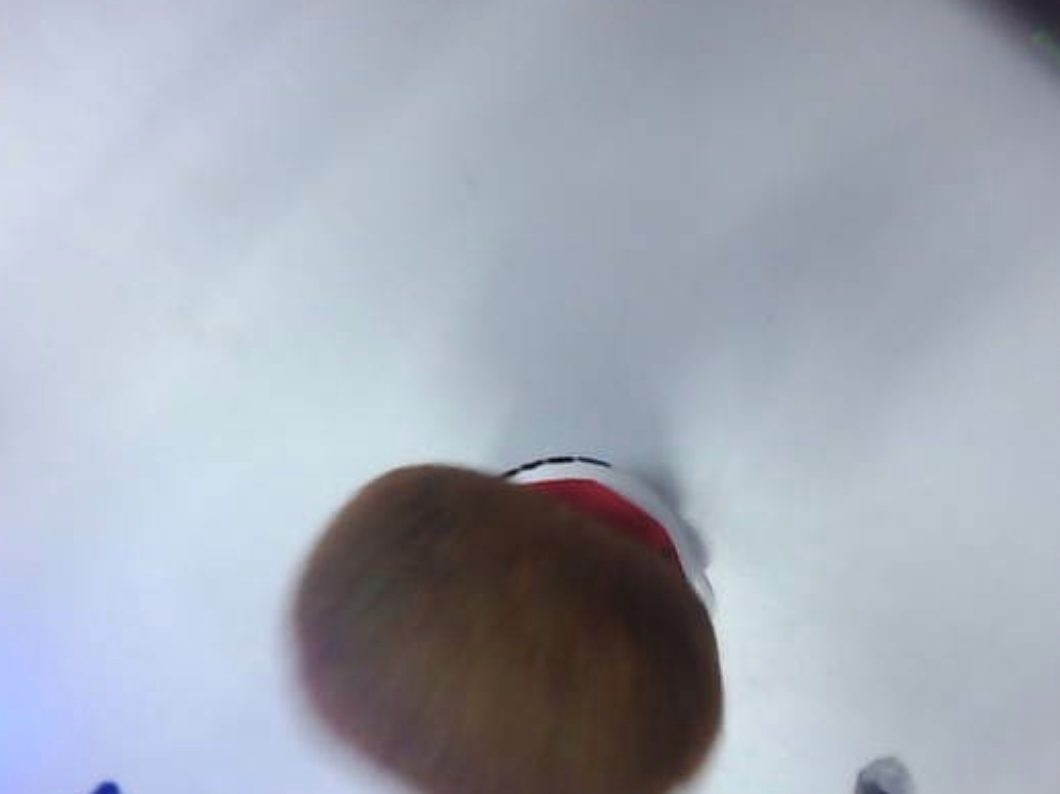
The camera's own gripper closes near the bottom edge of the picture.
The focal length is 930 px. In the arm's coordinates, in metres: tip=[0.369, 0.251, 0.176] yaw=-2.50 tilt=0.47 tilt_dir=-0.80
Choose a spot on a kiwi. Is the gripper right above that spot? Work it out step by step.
Kiwi: at (506, 655)
Going straight down, the gripper lands at: (533, 672)
Error right in the image ≈ -0.005 m
Error up in the image ≈ 0.002 m
Image right, in the arm's axes = (cos(yaw), sin(yaw)) = (cos(-2.50), sin(-2.50)) = (-0.801, -0.598)
Image up, in the arm's axes = (-sin(yaw), cos(yaw)) = (0.598, -0.801)
Move = error right * image right + error up * image up = -0.005 * (-0.801, -0.598) + 0.002 * (0.598, -0.801) = (0.005, 0.001) m
Target = tip + move = (0.369, 0.251) + (0.005, 0.001) = (0.374, 0.252) m
Distance to move = sqrt(0.005^2 + 0.001^2) = 0.005 m
Lined up (within 0.02 m)? 0.005 < 0.02, so yes
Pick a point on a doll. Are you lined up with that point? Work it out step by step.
Doll: at (616, 502)
Going straight down, the gripper lands at: (533, 672)
Error right in the image ≈ 0.009 m
Error up in the image ≈ 0.013 m
Image right, in the arm's axes = (cos(yaw), sin(yaw)) = (cos(-2.50), sin(-2.50)) = (-0.801, -0.598)
Image up, in the arm's axes = (-sin(yaw), cos(yaw)) = (0.598, -0.801)
Move = error right * image right + error up * image up = 0.009 * (-0.801, -0.598) + 0.013 * (0.598, -0.801) = (0.001, -0.016) m
Target = tip + move = (0.369, 0.251) + (0.001, -0.016) = (0.370, 0.235) m
Distance to move = sqrt(0.001^2 + (-0.016)^2) = 0.016 m
Lined up (within 0.02 m)? 0.016 < 0.02, so yes
